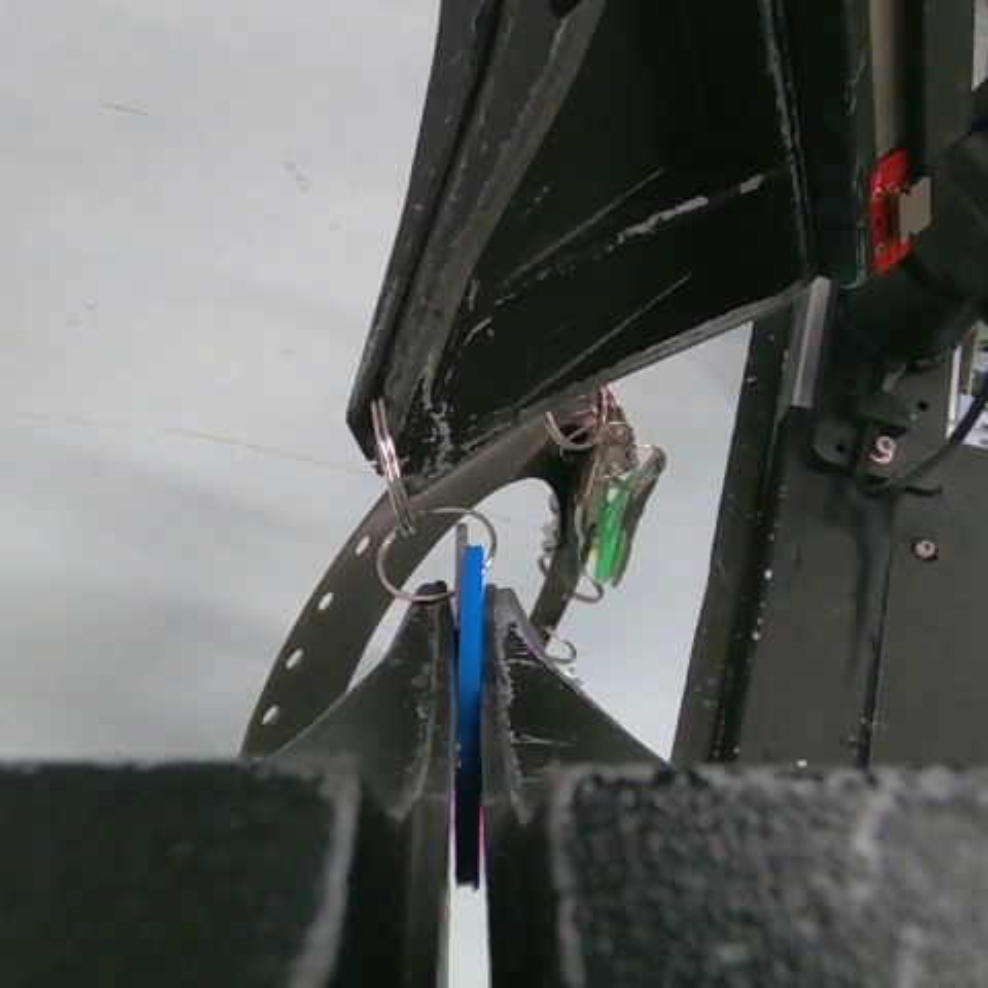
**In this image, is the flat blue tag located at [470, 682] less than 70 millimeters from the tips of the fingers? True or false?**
True

